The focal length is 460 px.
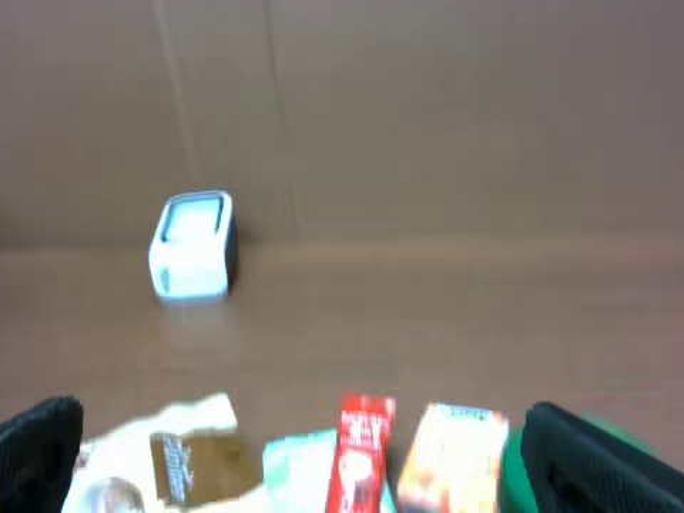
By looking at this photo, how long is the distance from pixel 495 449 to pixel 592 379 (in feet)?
0.422

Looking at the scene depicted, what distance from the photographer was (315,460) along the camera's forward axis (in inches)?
10.94

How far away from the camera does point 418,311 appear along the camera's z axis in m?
0.467

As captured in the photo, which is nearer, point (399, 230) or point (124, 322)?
point (124, 322)

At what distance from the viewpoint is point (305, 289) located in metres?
0.525

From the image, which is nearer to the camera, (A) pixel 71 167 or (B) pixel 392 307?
(B) pixel 392 307

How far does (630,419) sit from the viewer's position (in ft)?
1.072

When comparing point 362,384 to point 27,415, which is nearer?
point 27,415

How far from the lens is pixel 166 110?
0.606 metres

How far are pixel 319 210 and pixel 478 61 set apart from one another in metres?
0.262

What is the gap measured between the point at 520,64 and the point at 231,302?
16.39 inches

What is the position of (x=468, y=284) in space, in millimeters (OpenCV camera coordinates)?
(133, 30, 507)

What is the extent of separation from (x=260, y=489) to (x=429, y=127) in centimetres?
44.4

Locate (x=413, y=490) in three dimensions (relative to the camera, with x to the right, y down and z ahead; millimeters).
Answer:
(40, 131, 262)

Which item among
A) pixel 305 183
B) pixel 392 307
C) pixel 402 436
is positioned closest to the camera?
pixel 402 436

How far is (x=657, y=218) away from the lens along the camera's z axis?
0.579 m

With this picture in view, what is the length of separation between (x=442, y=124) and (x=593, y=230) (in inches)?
9.03

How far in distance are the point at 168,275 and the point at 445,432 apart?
1.158 ft

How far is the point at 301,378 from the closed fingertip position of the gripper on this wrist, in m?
0.305

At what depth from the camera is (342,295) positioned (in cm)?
50.8

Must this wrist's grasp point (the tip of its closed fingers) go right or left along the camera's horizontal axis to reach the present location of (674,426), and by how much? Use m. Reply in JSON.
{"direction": "right", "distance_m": 0.224}

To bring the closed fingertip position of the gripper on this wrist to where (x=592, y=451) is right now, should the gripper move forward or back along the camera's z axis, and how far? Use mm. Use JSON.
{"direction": "back", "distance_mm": 18}

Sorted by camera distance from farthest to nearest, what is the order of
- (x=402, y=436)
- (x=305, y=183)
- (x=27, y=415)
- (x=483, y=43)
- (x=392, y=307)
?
(x=305, y=183)
(x=483, y=43)
(x=392, y=307)
(x=402, y=436)
(x=27, y=415)

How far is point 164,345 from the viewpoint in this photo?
0.448m

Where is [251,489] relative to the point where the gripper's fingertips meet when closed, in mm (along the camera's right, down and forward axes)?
(-49, 111, 189)

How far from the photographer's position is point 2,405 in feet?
1.260

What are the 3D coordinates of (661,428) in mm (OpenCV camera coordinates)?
(208, 112, 318)
